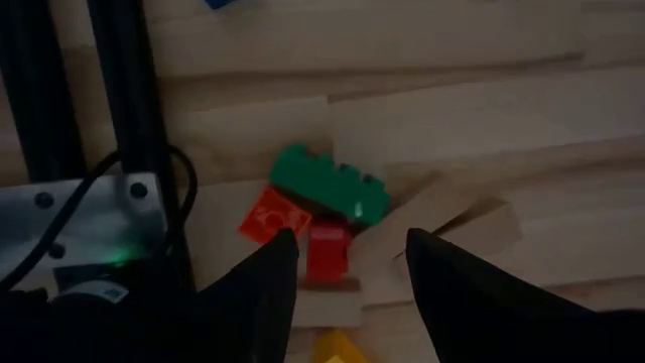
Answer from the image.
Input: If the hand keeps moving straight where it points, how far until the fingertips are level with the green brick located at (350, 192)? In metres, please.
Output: 0.07
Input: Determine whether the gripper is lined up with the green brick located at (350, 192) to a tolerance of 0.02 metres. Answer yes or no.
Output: yes
